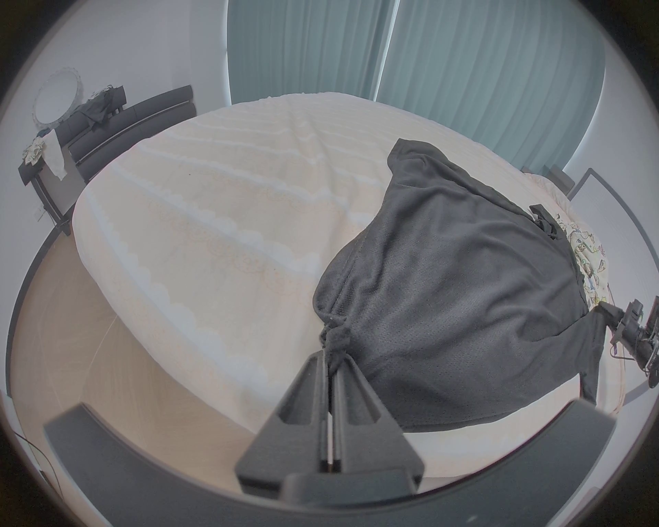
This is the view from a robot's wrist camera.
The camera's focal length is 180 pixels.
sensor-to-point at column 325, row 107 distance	488 millimetres
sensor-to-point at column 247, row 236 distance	136 millimetres
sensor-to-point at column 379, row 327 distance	101 millimetres
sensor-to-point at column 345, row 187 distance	190 millimetres
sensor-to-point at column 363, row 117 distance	458 millimetres
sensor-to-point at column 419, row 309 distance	108 millimetres
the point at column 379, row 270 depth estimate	126 millimetres
